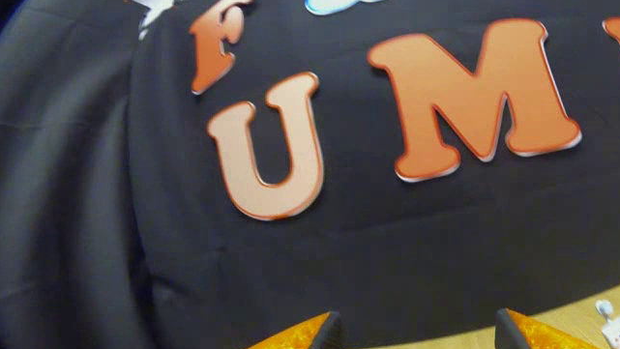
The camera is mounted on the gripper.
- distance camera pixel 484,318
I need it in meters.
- roughly 0.287 meters
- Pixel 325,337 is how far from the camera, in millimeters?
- roughly 117 millimeters
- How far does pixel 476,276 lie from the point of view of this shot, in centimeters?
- roughly 29.6 centimeters
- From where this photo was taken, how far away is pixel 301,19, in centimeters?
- roughly 41.8 centimeters
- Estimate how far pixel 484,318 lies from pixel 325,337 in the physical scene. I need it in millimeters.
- roughly 283 millimeters
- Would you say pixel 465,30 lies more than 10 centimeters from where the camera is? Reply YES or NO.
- YES
